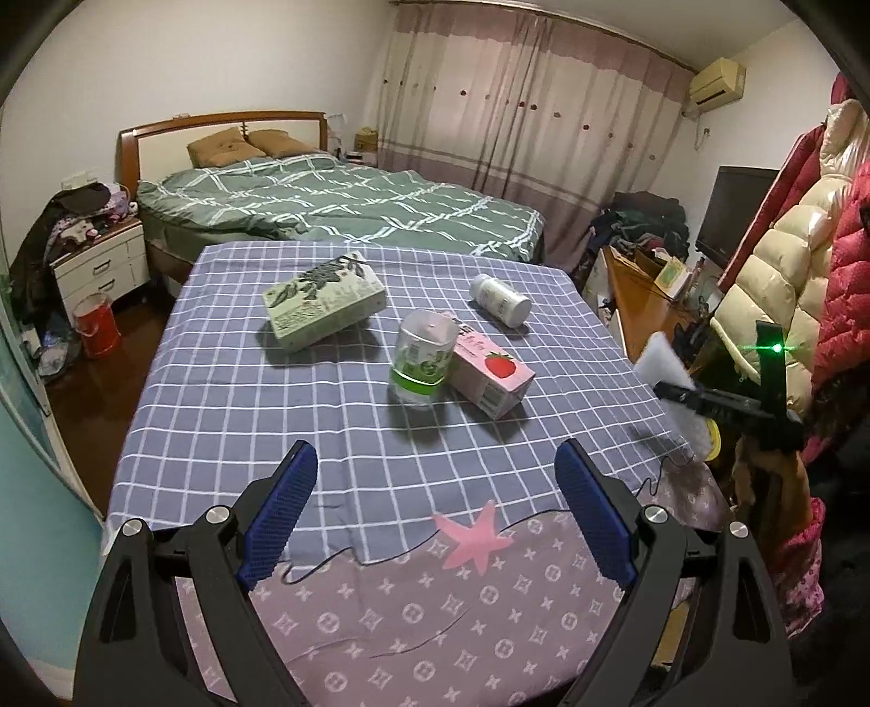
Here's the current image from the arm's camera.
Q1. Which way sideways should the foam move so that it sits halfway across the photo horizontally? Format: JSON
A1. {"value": "left"}

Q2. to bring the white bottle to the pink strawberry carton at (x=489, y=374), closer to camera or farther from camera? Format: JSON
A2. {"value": "closer"}

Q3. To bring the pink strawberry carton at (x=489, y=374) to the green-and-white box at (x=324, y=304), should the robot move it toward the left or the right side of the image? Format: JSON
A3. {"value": "left"}

